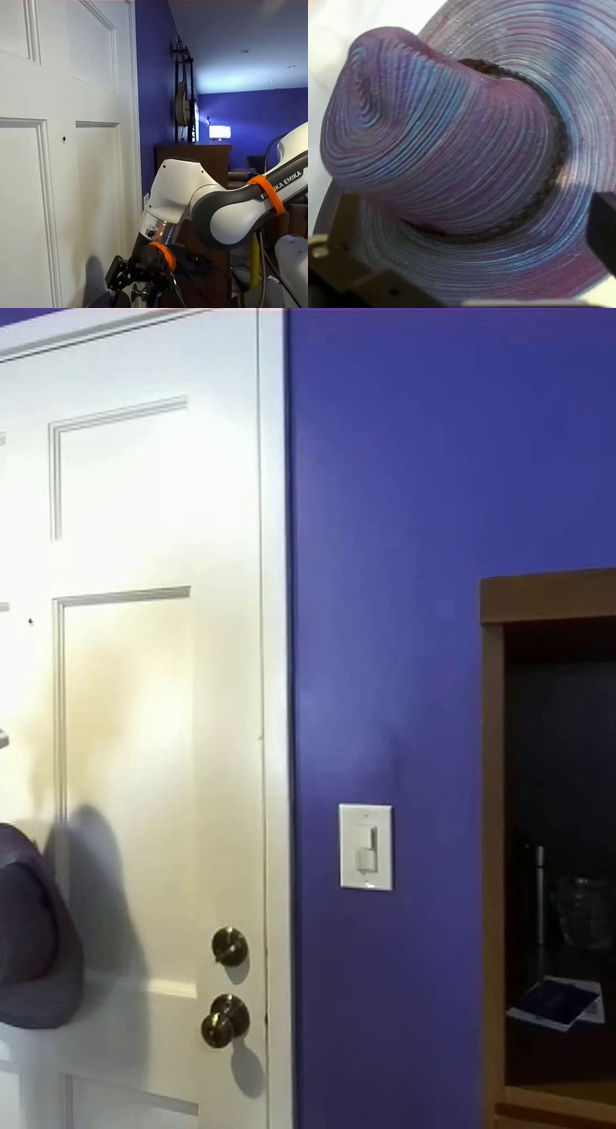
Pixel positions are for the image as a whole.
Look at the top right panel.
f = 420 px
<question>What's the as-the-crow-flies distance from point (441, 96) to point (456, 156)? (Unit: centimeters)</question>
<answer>about 3.7 cm</answer>
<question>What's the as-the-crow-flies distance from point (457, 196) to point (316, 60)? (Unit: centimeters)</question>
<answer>about 82.7 cm</answer>
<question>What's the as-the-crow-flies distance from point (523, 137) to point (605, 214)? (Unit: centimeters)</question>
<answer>about 12.1 cm</answer>
